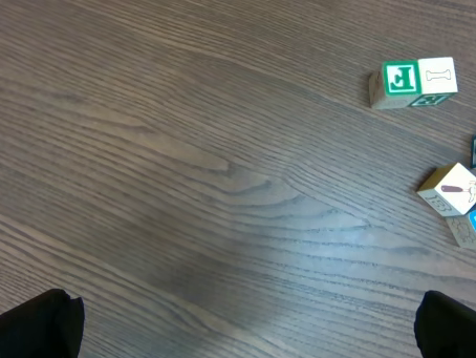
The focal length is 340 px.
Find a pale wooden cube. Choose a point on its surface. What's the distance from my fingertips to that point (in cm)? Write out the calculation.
Where the fingertips would meet: at (232, 311), depth ≈ 9.5 cm
Pale wooden cube: at (452, 189), depth ≈ 26.5 cm
Forward = object depth - fingertip depth = 26.5 - 9.5 = 17.0 cm
Right of the fingertips ≈ 17.1 cm
Down from the fingertips ≈ -3.5 cm
Total distance = √(forward² + right² + down²) = √(17.0² + 17.1² + (-3.5)²) = 24.4 cm
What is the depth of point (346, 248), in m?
0.289
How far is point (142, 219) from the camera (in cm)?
29.4
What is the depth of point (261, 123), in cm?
30.4
